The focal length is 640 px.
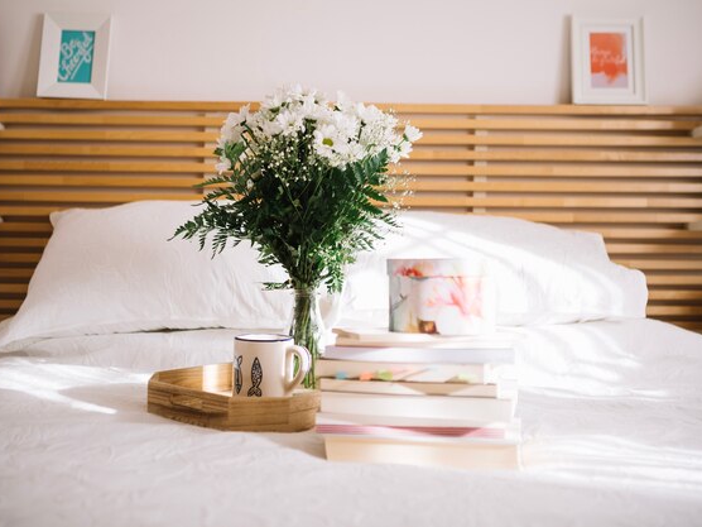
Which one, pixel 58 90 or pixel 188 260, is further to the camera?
pixel 58 90

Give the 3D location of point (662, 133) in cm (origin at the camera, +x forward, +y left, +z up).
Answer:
(250, -122, 51)

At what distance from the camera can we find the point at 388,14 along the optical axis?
256 centimetres

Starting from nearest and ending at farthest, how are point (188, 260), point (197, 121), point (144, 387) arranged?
1. point (144, 387)
2. point (188, 260)
3. point (197, 121)

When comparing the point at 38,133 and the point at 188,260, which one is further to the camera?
the point at 38,133

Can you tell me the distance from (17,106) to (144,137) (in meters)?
0.50

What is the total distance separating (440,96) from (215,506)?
2163 millimetres

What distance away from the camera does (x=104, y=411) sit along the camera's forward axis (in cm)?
104

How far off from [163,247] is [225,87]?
0.98 meters

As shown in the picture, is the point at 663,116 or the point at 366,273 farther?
the point at 663,116

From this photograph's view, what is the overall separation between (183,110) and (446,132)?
1.03 meters

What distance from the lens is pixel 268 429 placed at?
944 millimetres

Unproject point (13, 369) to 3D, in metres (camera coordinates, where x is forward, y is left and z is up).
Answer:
(1.41, 0.75, -0.24)

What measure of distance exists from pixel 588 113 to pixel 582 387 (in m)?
1.50

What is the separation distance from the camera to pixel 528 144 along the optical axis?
8.17ft

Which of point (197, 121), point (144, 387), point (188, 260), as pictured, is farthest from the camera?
point (197, 121)

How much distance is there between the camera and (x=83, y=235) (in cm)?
186

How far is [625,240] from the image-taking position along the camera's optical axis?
8.24ft

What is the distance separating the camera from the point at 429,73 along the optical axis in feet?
8.38

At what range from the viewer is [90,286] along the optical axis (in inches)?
68.3

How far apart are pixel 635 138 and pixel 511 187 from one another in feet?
1.70

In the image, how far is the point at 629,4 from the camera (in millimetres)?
2590

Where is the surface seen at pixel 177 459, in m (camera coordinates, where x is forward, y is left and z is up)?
(0.80, 0.22, -0.25)
